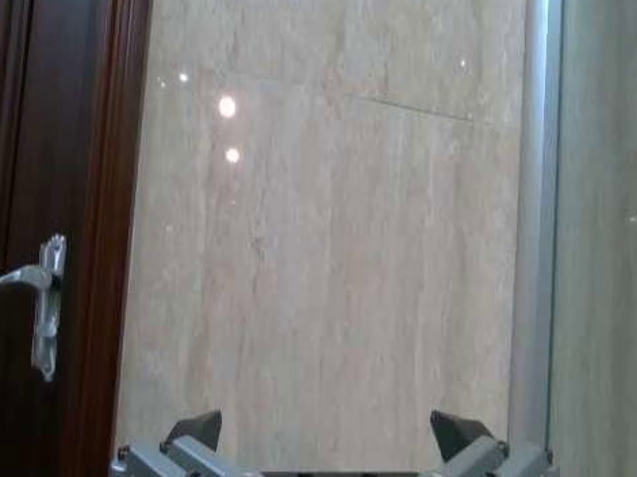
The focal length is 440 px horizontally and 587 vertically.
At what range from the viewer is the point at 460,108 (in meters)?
0.61

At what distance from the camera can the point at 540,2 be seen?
627 millimetres

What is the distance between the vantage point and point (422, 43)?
609 millimetres

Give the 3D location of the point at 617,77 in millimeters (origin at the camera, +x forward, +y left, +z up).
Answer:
(634, -419, 168)

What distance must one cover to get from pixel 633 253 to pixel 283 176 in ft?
1.64

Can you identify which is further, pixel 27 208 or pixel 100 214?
pixel 27 208

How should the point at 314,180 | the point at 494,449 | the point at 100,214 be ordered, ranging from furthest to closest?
the point at 314,180
the point at 100,214
the point at 494,449

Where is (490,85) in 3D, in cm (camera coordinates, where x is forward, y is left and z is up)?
(62.0, -23.7, 15.7)

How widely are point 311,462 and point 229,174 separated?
0.29 meters

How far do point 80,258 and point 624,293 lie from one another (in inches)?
28.08

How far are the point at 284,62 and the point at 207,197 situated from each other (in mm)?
165

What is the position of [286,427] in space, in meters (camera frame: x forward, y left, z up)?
(0.525, 0.040, -0.175)

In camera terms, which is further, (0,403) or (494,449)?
(0,403)

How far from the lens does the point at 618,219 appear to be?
2.031 ft

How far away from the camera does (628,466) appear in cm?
59.3

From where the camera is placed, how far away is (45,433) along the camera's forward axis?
555 mm

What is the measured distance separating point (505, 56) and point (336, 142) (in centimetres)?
26.4

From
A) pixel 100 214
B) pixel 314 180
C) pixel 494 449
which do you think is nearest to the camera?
pixel 494 449

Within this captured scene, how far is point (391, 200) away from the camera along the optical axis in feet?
1.89

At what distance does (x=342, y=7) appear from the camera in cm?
59.4

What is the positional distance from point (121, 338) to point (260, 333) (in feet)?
0.53

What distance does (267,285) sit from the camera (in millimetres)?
537

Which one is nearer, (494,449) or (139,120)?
(494,449)
